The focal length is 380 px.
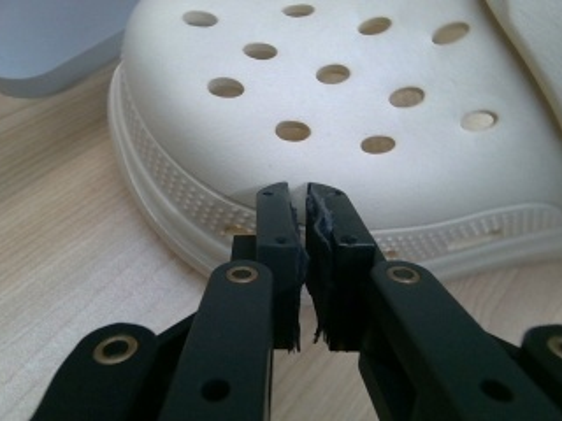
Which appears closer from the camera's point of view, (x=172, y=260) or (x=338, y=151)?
(x=338, y=151)

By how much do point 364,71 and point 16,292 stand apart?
5.55 inches

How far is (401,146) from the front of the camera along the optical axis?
0.356 feet

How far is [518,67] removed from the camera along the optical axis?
104 mm

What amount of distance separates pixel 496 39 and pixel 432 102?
0.072ft

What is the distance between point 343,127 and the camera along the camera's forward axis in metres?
0.113

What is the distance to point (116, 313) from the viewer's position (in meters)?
0.134

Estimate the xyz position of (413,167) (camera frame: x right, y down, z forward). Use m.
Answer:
(0.036, -0.012, 0.106)

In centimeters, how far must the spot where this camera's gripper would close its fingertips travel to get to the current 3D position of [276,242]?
3.4

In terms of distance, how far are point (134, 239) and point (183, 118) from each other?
6.0 cm

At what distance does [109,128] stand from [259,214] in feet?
0.331

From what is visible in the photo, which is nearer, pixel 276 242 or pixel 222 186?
pixel 276 242

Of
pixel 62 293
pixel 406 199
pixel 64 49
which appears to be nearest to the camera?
pixel 406 199

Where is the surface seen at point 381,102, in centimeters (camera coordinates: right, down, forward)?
(3.0, -3.2, 11.5)

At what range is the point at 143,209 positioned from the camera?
140mm

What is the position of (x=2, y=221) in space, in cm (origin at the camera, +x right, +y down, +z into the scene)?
(-10.6, 0.4, 13.8)

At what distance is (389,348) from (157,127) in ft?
0.287

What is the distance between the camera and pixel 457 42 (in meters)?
0.112

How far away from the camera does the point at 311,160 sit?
0.357 ft

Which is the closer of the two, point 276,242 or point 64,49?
point 276,242

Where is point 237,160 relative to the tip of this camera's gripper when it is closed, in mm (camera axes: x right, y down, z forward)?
(-16, -16, -5)

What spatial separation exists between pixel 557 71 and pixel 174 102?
0.100 m

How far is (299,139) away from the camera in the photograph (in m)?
0.115

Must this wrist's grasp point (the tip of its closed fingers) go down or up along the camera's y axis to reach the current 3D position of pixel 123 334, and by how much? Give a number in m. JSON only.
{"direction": "down", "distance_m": 0.018}

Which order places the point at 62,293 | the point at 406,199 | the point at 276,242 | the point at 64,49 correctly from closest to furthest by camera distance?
1. the point at 276,242
2. the point at 406,199
3. the point at 62,293
4. the point at 64,49

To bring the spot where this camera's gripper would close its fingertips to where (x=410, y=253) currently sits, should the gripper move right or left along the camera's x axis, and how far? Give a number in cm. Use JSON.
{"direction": "right", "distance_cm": 3.3}

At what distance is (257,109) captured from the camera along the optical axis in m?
0.114
